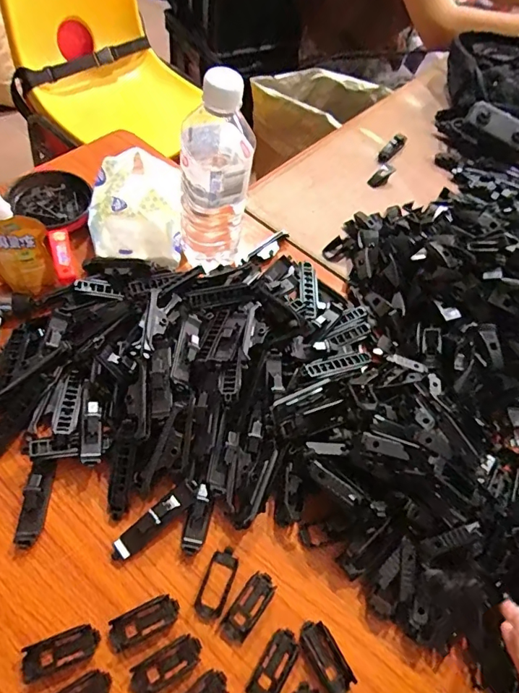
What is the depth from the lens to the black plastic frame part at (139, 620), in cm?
33.5
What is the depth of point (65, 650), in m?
0.314
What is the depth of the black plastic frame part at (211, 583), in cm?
35.7
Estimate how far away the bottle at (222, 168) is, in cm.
44.5
